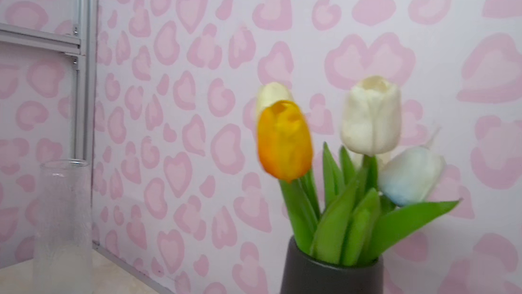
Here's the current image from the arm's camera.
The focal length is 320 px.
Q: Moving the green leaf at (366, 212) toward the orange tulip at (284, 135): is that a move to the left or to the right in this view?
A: left
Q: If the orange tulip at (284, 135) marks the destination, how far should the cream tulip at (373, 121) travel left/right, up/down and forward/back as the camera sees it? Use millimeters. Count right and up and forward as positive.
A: (-51, -8, -8)
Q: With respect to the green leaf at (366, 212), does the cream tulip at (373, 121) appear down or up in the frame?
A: up
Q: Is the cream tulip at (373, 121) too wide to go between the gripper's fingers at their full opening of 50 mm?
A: No
